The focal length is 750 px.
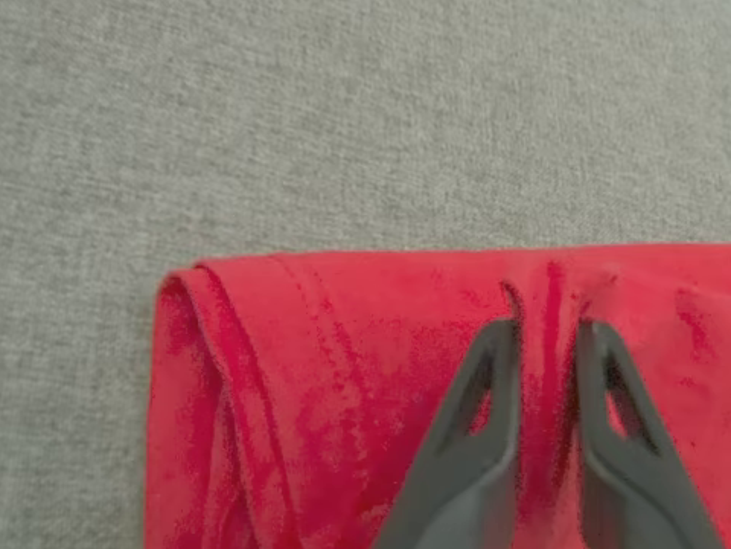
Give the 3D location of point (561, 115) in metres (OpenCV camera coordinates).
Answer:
(0.054, -0.045, 0.201)

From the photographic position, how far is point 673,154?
0.21 meters

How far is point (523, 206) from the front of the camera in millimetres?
182

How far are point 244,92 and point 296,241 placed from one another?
1.40 inches

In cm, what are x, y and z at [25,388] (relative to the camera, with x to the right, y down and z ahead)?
(-5.3, 1.8, 13.0)

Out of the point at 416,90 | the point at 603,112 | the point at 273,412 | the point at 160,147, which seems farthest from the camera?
the point at 603,112

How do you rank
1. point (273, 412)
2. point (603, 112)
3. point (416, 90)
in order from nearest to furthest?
point (273, 412)
point (416, 90)
point (603, 112)

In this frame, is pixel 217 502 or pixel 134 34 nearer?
pixel 217 502

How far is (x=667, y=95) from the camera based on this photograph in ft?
0.74

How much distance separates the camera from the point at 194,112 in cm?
16.1

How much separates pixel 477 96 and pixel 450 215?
0.128 ft

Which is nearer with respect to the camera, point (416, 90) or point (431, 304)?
point (431, 304)

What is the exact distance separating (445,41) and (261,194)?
7.2 centimetres

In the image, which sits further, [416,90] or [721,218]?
[721,218]

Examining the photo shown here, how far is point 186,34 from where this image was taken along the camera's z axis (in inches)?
6.64

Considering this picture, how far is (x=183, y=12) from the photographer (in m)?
0.17

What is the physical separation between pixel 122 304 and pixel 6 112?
41 millimetres

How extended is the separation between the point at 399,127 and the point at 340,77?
0.058ft

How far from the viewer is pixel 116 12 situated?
0.17 metres

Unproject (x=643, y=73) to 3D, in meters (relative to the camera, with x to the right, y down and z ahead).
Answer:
(0.087, -0.064, 0.224)

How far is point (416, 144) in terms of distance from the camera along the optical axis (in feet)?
0.59

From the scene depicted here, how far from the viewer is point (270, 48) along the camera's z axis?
0.574 feet

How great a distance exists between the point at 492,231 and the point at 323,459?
7.7cm
